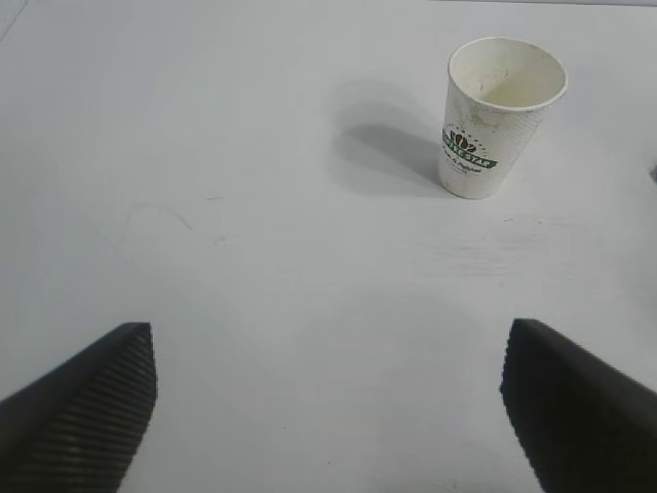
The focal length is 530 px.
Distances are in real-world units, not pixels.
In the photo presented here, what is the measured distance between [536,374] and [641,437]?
0.082 ft

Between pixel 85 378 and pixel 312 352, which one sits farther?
pixel 312 352

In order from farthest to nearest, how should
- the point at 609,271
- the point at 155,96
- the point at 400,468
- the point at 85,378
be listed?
the point at 155,96, the point at 609,271, the point at 400,468, the point at 85,378

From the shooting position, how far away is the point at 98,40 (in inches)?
22.70

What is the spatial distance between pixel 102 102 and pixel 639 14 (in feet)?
2.019

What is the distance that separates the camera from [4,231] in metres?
0.431

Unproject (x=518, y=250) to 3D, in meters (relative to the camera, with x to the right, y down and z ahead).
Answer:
(0.149, 0.014, 0.432)

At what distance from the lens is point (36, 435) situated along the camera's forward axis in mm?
76

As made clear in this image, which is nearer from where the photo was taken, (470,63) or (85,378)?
(85,378)

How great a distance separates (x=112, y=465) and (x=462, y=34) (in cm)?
60.3

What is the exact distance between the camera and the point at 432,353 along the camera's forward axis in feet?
1.239

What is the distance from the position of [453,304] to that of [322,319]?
99 millimetres

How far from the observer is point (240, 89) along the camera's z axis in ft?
1.767

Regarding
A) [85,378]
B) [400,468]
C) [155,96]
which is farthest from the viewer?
[155,96]

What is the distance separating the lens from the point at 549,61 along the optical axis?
40.1cm

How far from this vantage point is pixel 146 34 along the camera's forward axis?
0.585m

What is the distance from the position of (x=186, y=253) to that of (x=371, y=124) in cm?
21.6

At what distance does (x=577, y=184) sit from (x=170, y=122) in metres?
0.379

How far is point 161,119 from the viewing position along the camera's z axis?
0.510 meters

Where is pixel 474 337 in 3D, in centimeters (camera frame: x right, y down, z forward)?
(10.1, 7.6, 38.5)

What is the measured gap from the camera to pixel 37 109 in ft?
1.680

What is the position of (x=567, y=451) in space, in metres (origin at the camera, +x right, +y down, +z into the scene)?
(0.040, 0.037, 0.091)
